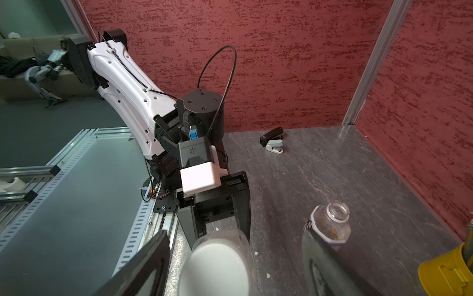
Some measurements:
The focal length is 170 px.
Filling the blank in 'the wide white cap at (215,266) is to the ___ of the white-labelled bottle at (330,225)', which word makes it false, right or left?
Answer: Right
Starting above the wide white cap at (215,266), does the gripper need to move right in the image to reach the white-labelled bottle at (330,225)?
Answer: Yes
